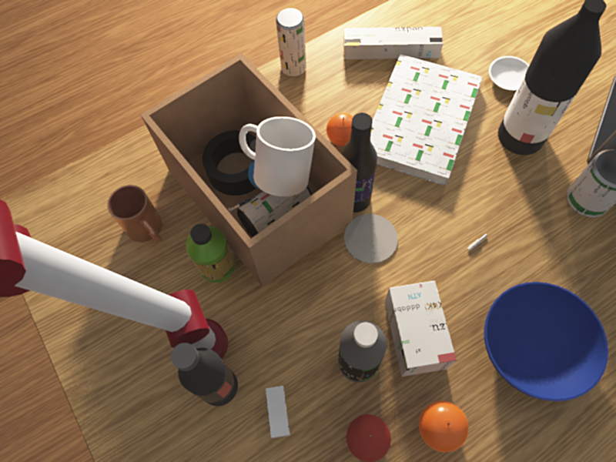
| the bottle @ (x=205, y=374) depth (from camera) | 26.9 in |
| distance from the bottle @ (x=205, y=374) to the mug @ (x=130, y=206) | 15.6 in |
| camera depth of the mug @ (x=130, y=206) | 37.4 in |
